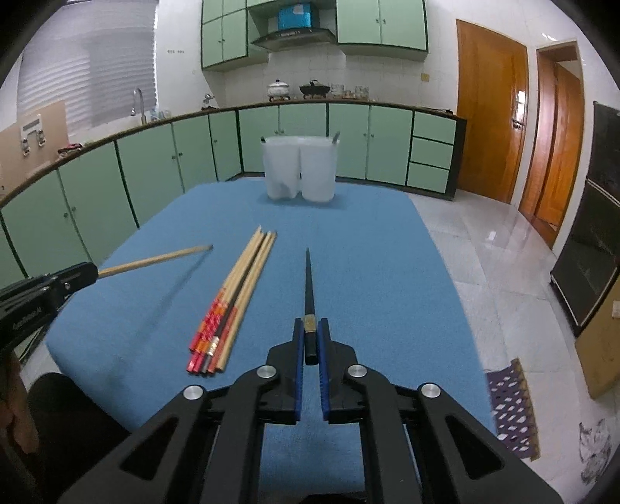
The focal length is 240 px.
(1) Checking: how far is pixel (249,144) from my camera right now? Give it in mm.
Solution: 2176
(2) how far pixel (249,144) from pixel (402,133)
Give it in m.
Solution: 1.49
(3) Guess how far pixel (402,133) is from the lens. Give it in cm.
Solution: 167
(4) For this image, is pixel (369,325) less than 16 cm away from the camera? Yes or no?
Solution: no
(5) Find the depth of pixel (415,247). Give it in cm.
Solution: 34
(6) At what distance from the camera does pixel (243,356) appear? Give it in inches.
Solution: 8
